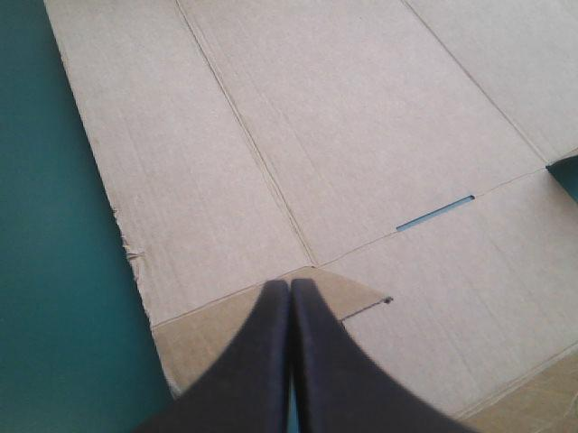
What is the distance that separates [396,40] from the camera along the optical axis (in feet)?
1.17

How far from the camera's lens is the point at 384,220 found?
0.28 metres

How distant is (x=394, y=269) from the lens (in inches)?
10.52

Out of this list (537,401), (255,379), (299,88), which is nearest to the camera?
(255,379)

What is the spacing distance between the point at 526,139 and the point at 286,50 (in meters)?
0.18

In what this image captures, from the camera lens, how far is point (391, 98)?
0.33 meters

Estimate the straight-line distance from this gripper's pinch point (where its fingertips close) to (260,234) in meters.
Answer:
0.15

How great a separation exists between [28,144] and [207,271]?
15.0 cm

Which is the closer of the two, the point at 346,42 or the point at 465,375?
the point at 465,375

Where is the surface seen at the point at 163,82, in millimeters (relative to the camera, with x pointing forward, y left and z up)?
(326, 89, 81)

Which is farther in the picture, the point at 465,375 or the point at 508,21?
the point at 508,21

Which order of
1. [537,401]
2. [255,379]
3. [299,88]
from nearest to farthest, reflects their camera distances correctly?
1. [255,379]
2. [537,401]
3. [299,88]

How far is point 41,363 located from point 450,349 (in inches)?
8.57

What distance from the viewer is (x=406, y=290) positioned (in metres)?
0.26

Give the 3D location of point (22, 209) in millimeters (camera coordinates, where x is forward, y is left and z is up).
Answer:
(275, 160, -9)

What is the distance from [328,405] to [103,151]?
0.27 m

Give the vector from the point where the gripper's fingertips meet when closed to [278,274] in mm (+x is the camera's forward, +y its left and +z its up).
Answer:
(141, 6, -16)

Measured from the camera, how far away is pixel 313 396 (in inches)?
2.63

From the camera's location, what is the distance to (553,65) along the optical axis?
348 mm

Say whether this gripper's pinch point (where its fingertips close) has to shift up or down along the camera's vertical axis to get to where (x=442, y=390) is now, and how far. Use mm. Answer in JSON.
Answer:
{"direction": "down", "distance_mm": 72}

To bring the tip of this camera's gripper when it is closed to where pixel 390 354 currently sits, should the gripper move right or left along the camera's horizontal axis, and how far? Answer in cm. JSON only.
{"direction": "right", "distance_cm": 5.5}

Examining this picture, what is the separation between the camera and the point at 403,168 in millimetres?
301

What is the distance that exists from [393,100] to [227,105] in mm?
121

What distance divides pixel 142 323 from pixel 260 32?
234 mm

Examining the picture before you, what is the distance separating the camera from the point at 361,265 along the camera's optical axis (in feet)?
0.88

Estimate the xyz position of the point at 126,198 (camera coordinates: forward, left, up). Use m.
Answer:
(0.280, 0.099, -0.003)
